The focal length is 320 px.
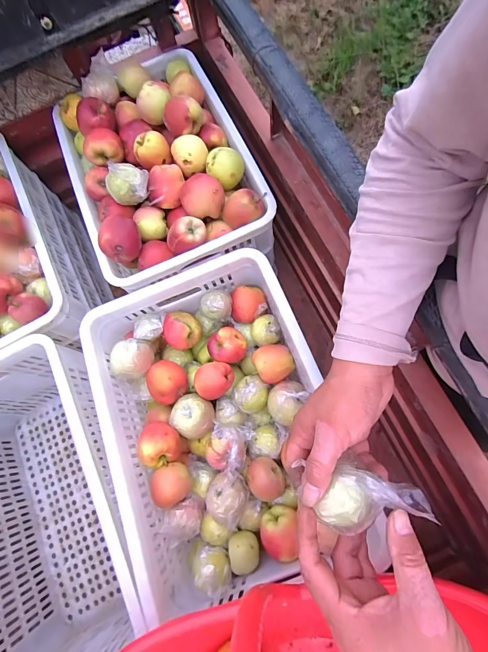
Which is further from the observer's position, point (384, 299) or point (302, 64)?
point (302, 64)

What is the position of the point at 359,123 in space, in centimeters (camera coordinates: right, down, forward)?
(53.5, -93.5, 149.9)

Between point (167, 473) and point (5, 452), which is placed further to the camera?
point (5, 452)

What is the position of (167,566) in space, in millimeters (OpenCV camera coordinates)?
(-126, 392, 531)

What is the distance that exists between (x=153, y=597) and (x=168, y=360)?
1.178 ft

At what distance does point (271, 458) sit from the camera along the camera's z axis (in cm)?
58.3

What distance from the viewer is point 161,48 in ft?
2.467

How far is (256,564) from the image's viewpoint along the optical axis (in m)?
0.534

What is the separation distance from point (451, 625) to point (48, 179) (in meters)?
1.143

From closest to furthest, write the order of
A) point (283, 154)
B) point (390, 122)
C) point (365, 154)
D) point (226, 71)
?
point (390, 122)
point (283, 154)
point (226, 71)
point (365, 154)

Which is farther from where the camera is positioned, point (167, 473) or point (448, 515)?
point (448, 515)

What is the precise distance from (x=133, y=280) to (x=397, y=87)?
1.724 m

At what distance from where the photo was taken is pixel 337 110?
1.510 m

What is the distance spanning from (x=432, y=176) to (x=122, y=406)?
55.8cm

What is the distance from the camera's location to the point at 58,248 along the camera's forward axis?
2.464 feet

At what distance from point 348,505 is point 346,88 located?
70.93 inches

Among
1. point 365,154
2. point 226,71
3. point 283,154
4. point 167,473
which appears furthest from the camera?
point 365,154

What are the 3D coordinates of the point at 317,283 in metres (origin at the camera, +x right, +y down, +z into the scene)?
(0.175, -0.101, 0.769)

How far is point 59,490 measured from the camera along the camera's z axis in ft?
2.547

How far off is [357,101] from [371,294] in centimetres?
163.7

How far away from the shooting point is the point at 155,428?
572 millimetres

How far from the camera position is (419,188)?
282 millimetres

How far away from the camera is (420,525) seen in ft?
2.252
